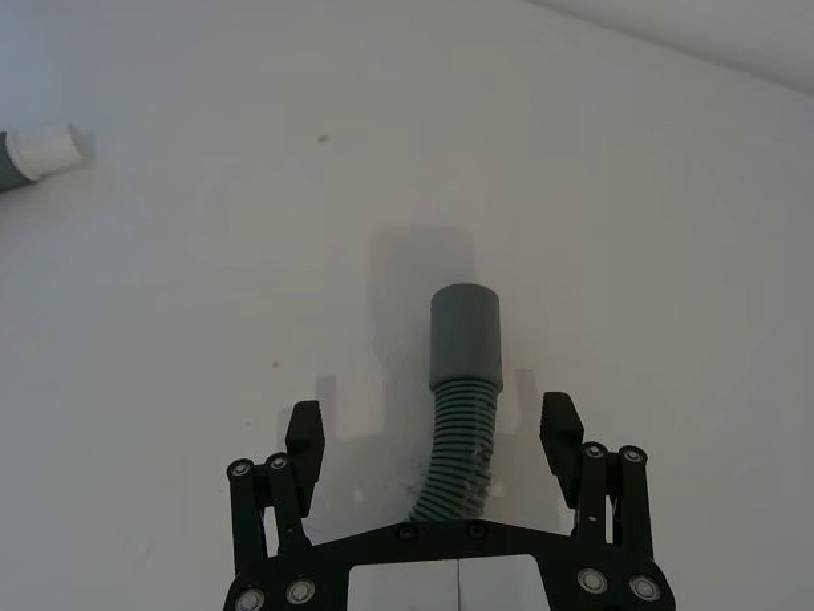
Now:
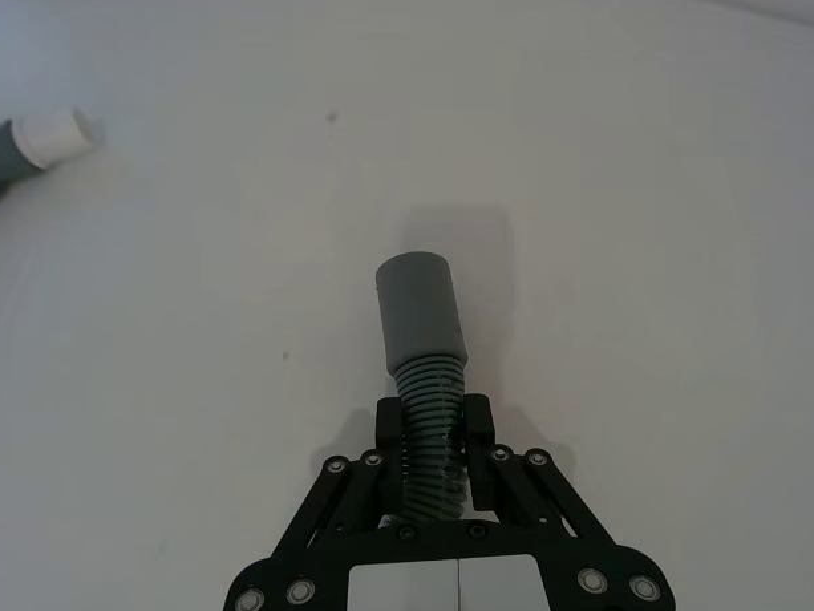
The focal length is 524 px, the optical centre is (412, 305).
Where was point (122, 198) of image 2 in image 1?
[113, 212]
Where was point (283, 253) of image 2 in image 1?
[270, 269]
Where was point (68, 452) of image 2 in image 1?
[51, 457]
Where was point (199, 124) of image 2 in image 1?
[192, 144]
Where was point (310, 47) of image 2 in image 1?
[300, 77]
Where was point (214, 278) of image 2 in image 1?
[203, 291]
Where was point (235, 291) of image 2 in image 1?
[223, 304]
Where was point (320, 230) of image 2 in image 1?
[307, 249]
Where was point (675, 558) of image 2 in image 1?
hidden
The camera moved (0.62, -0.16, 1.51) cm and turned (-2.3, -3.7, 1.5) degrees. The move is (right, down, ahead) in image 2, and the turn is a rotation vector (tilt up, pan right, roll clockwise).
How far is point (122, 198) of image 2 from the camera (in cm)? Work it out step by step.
Same point in image 1: (113, 212)
Lens distortion: small
Without the rotation = (113, 212) rotated by (2.3, 3.7, -1.5) degrees = (152, 201)
Parallax in x = 152 - 122 = 30 px
Pixels from centre = 152 - 412 = -260 px
Depth = (focal length · move right - pixels from centre · move ahead) / parallax = (524 · 0.62 - (-260) · 1.51) / 30 = (324.88 - (-392.6)) / 30 = 717.48 / 30 = 23.9 cm
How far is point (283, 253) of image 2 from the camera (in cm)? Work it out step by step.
Same point in image 1: (270, 269)
Lens distortion: small
Without the rotation = (270, 269) rotated by (2.3, 3.7, -1.5) degrees = (304, 252)
Parallax in x = 304 - 283 = 21 px
Pixels from centre = 304 - 412 = -108 px
Depth = (focal length · move right - pixels from centre · move ahead) / parallax = (524 · 0.62 - (-108) · 1.51) / 21 = (324.88 - (-163.08)) / 21 = 487.96 / 21 = 23.2 cm
